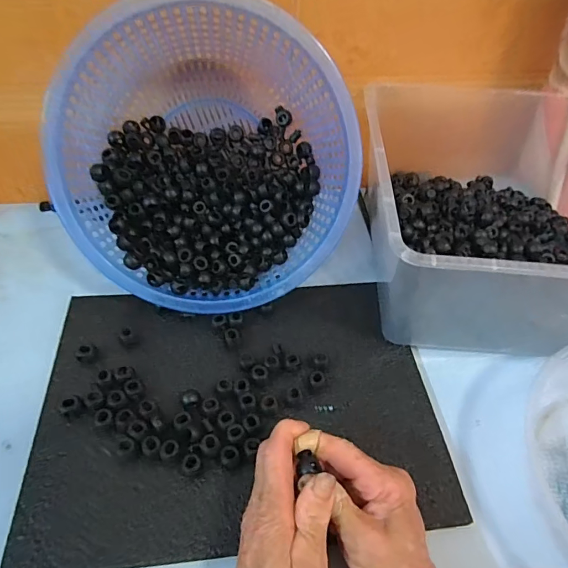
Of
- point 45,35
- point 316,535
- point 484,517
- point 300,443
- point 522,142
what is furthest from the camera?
point 522,142

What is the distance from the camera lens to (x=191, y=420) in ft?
1.163

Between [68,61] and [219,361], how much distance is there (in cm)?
28.6

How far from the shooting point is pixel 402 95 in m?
0.532

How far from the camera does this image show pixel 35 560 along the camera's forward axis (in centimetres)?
29.1

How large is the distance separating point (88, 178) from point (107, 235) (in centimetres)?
5.8

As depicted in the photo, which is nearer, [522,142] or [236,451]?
[236,451]

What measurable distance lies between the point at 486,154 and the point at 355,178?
1.045 feet

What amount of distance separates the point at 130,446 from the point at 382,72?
1.540 ft

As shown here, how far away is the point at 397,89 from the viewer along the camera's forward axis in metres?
0.521

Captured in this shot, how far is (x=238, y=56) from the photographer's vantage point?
0.452m

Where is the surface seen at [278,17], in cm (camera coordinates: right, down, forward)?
(-0.4, -22.4, 36.9)

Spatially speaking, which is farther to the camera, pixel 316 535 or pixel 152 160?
pixel 152 160

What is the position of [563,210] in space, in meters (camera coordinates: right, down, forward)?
(0.384, -0.100, 0.591)

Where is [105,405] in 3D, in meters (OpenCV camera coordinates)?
(-0.149, 0.102, 0.358)

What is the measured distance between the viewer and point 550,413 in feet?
1.282

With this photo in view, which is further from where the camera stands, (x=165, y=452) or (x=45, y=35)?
(x=45, y=35)

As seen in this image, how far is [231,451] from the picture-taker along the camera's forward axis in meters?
0.339

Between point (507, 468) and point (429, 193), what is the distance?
289 millimetres

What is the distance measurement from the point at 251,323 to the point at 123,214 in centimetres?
17.2

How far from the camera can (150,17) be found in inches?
15.08

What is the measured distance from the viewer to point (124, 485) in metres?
0.326

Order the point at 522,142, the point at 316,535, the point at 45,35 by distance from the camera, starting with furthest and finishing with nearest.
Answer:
the point at 522,142, the point at 45,35, the point at 316,535
